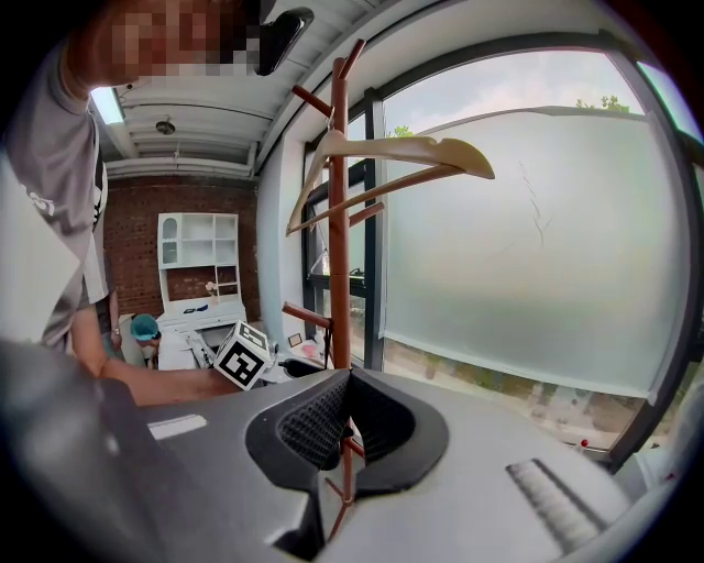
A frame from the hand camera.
Find a stand and give the pixel.
column 338, row 208
Of the spot at pixel column 468, row 179 and the spot at pixel column 261, row 161, which one is farther from the camera?
the spot at pixel column 261, row 161
How far apart are the spot at pixel column 202, row 305 and the spot at pixel column 484, row 212 in real space, point to point, in inches? Roughly is fine. Say it as you would aloud.
one hundred six inches
